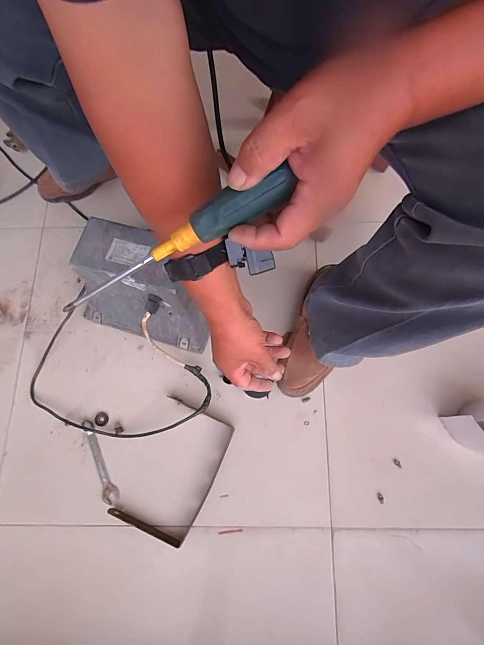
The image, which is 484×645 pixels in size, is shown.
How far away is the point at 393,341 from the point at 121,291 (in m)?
0.450

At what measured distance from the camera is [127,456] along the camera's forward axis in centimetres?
59.5

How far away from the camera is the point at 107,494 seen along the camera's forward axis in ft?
1.859

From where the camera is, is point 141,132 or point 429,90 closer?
point 429,90

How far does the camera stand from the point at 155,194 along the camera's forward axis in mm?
298

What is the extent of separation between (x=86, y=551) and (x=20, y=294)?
51.8 cm

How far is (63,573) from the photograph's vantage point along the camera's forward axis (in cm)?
53.8

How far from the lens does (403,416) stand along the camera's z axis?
0.603m

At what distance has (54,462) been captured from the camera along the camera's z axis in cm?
59.5

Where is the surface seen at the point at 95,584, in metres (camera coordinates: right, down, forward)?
(-0.247, 0.447, 0.531)

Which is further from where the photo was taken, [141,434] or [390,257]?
[141,434]

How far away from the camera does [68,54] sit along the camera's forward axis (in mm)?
239

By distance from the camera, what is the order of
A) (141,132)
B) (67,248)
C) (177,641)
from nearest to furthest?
1. (141,132)
2. (177,641)
3. (67,248)

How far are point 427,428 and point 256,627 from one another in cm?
44.4

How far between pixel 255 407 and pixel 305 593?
314mm

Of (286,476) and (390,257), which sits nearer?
(390,257)

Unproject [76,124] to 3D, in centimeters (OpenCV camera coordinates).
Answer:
(-25.6, -30.4, 54.3)

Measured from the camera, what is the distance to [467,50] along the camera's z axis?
0.676 feet

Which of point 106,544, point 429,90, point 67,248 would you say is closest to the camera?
point 429,90

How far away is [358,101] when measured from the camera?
209mm

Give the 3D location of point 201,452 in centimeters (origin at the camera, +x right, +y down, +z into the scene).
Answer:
(-7.4, 24.0, 58.9)

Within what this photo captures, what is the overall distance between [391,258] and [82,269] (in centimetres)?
45.5

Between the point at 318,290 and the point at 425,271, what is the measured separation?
0.211m
